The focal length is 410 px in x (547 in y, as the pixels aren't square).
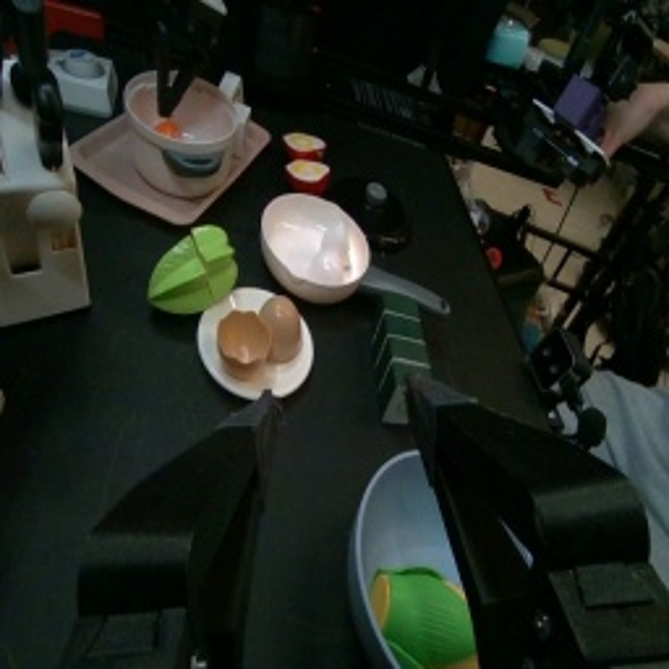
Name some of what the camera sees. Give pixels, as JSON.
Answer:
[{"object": "desk", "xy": [105, 393]}]

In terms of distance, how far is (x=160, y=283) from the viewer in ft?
1.101
